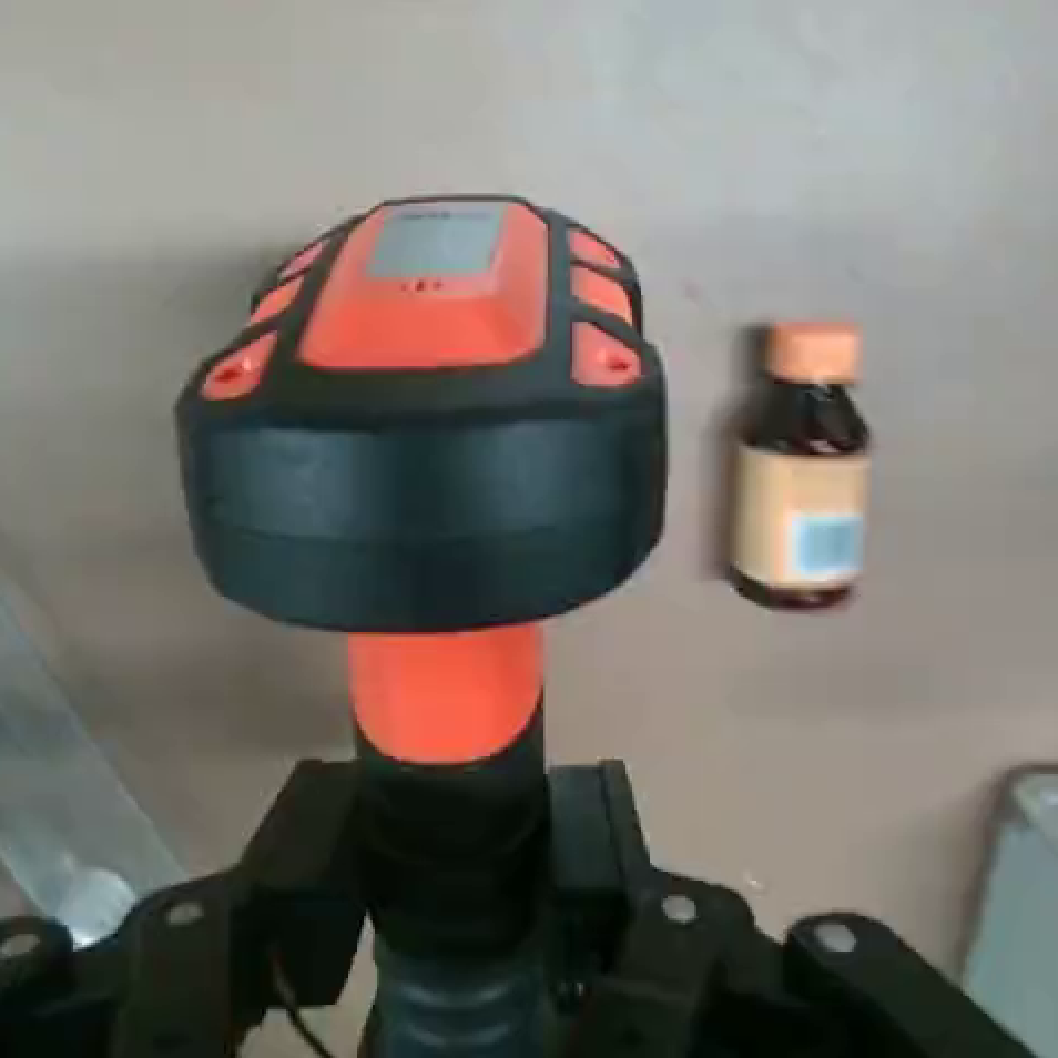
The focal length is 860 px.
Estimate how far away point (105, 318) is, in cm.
30.4
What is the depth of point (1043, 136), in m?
0.288
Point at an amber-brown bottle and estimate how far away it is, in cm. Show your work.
Location: (801, 453)
Edges: (795, 609), (809, 321)
Apparent span = sqrt((809 - 795)^2 + (609 - 321)^2) = 288 px
Physical span: about 10.0 cm
Depth = focal length * physical span / apparent span = 860 * 10.0 / 288 = 29.9 cm
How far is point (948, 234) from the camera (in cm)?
29.9
